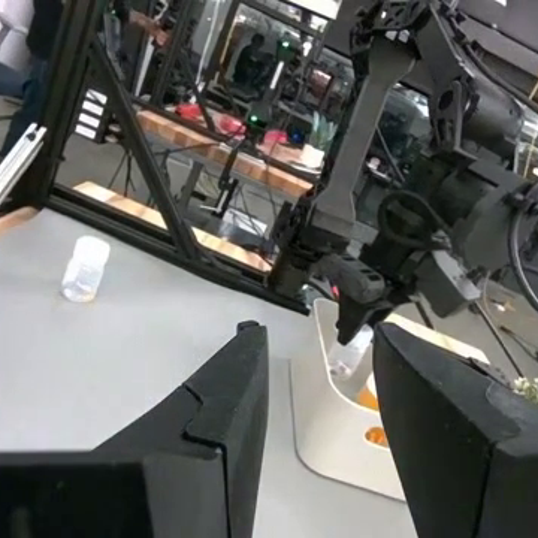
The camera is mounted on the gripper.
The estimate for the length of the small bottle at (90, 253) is 6.9 centimetres.
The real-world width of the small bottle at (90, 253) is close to 3.5 centimetres.
